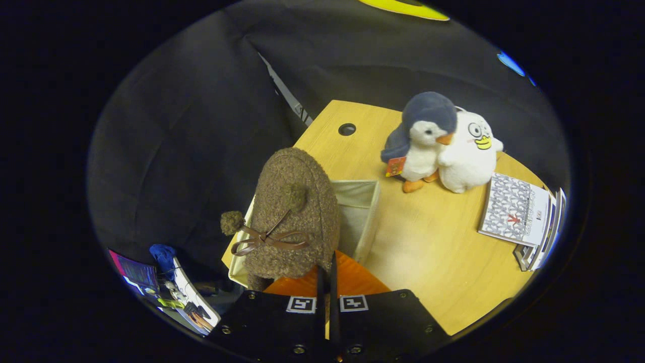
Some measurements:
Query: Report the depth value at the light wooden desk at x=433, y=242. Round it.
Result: approximately 29 centimetres
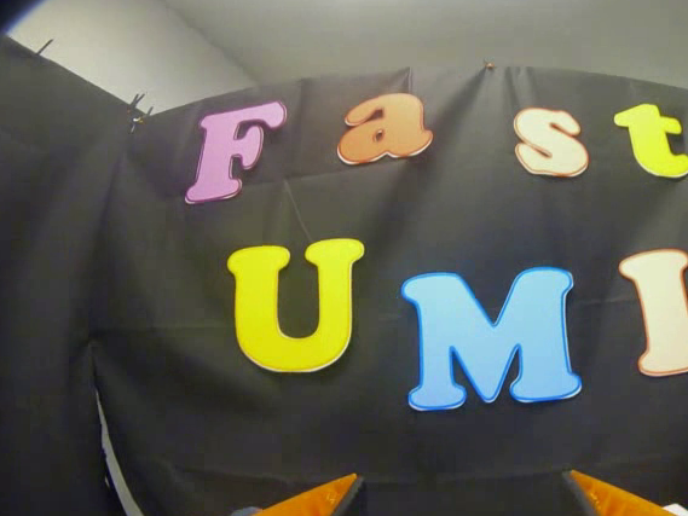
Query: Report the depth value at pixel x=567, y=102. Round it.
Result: approximately 98 centimetres
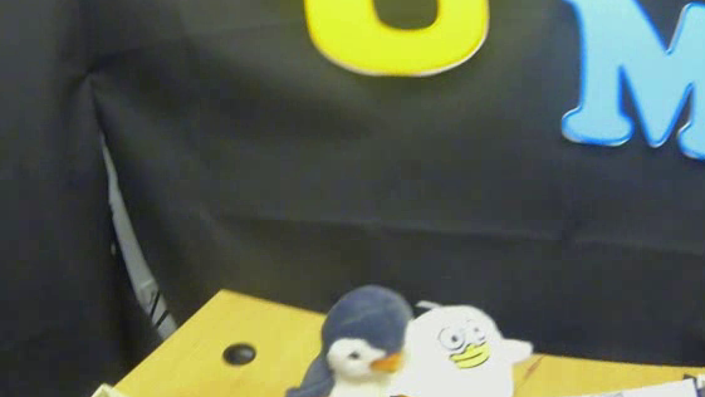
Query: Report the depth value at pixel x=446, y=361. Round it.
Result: approximately 41 centimetres
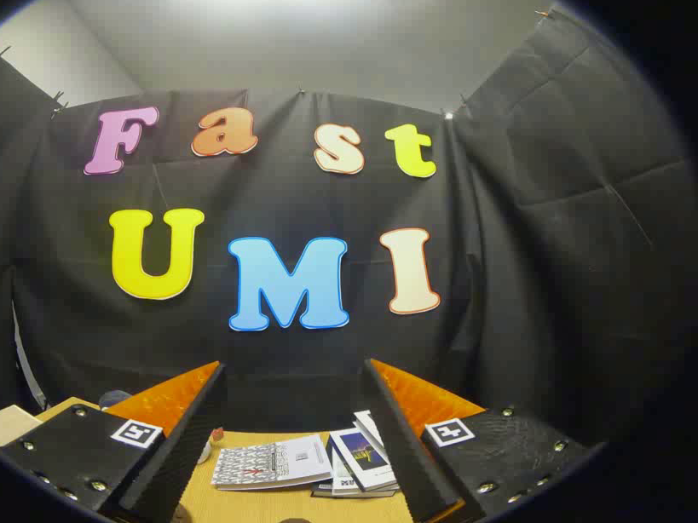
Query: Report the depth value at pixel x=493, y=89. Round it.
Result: approximately 90 centimetres
